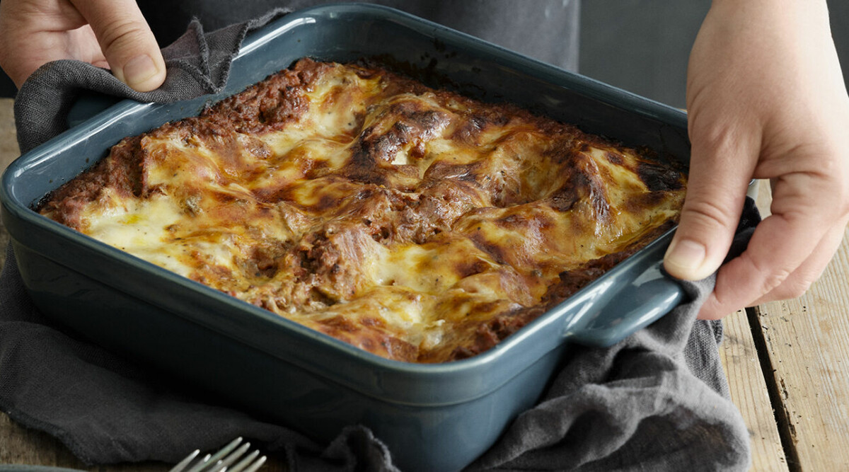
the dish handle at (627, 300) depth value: 581 mm
